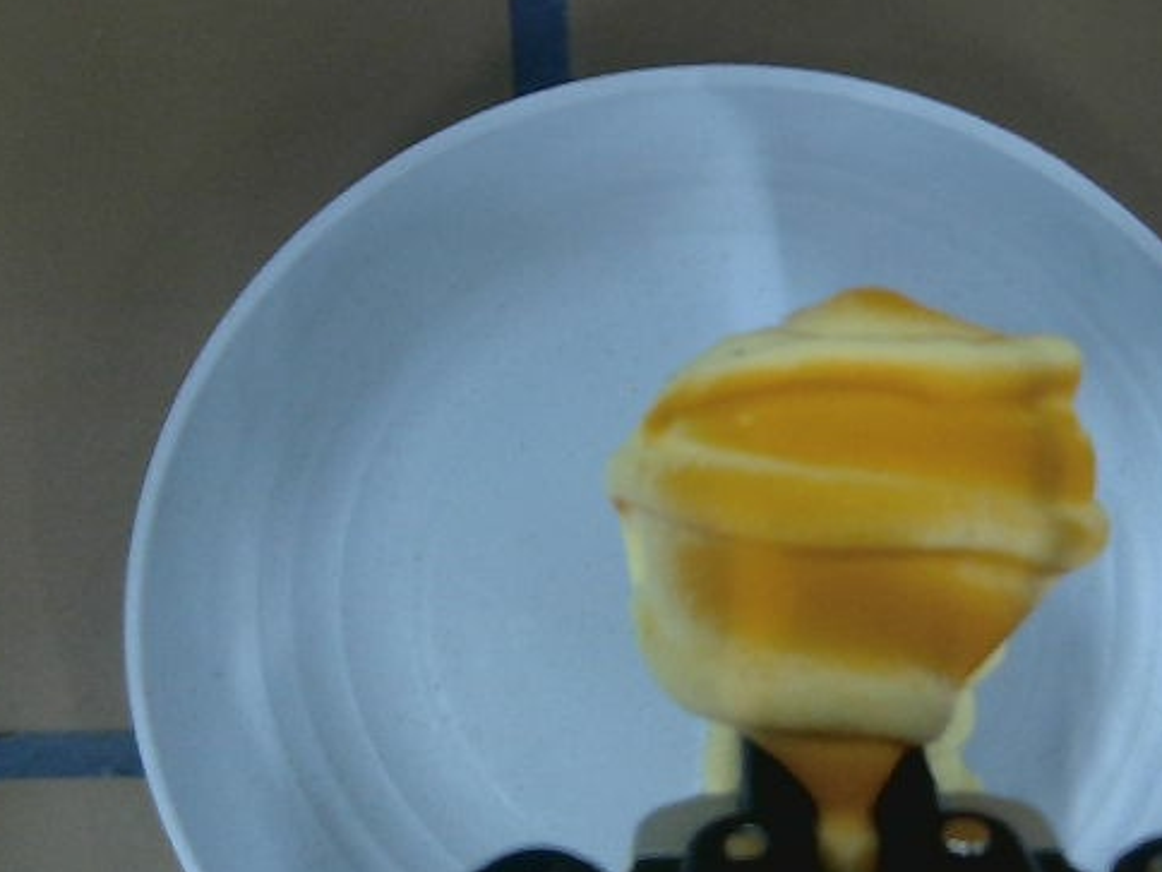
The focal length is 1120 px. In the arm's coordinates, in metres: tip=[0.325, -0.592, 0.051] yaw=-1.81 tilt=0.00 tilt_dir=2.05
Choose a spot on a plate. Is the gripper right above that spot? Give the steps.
Plate: at (390, 681)
Going straight down, the gripper lands at: (806, 631)
Gap right in the picture ≈ -0.077 m
Gap up in the picture ≈ -0.008 m
Picture right, in the arm's axes = (cos(yaw), sin(yaw)) = (cos(-1.81), sin(-1.81)) = (-0.237, -0.972)
Picture up, in the arm's axes = (-sin(yaw), cos(yaw)) = (0.972, -0.237)
Move = gap right × picture right + gap up × picture up = -0.077 × (-0.237, -0.972) + (-0.008) × (0.972, -0.237) = (0.010, 0.077) m
Target = tip + move = (0.325, -0.592) + (0.010, 0.077) = (0.335, -0.515) m
Length of the move = √(0.010² + 0.077²) = 0.078 m
Lined up (within 0.02 m)? 0.078 ≥ 0.02, so no
